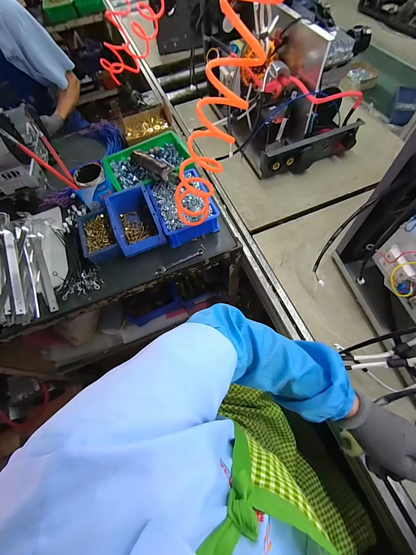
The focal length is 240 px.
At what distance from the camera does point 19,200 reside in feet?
2.354

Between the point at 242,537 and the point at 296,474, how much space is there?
0.491m

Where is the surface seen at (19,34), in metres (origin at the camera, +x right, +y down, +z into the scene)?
(-0.634, -0.818, 0.800)

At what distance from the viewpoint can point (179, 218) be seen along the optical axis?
23.22 inches

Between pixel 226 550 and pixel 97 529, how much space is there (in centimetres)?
9.5

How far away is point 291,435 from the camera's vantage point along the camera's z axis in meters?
0.581

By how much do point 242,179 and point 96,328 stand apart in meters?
0.810

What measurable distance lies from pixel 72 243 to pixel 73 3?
1.853 m

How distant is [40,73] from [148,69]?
0.446 metres

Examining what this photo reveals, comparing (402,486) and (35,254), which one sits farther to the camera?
(35,254)

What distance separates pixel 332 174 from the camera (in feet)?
2.440

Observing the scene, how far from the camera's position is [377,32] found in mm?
1118

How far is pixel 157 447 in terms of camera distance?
155mm

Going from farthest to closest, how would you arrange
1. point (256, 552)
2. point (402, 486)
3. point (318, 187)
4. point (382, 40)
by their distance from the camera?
1. point (382, 40)
2. point (318, 187)
3. point (402, 486)
4. point (256, 552)

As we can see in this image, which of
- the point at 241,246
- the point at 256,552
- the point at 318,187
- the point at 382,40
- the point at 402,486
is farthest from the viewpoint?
the point at 382,40

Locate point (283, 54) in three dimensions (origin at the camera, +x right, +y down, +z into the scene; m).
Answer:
(0.220, -0.654, 0.695)

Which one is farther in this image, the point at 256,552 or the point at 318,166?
the point at 318,166

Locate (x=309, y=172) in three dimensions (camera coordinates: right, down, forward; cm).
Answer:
(32.0, -33.2, 75.0)

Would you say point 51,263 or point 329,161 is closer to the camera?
point 51,263

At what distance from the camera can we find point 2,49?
2.687 ft

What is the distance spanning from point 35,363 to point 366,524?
105.4 cm

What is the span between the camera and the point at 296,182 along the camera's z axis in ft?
2.423

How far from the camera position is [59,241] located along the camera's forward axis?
2.233ft
